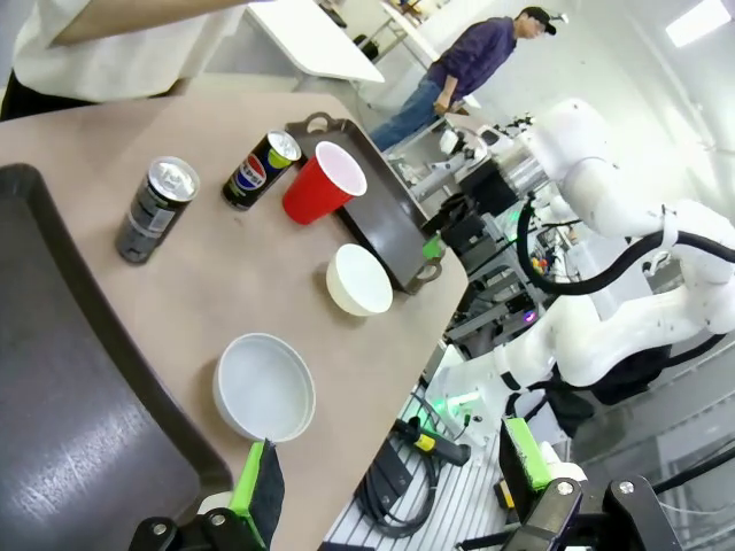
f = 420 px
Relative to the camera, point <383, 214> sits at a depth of eighty-five centimetres.
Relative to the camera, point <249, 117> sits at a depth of sixty-six centimetres.
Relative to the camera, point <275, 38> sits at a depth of ninety-one centimetres.
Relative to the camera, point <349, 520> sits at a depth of sixty centimetres.
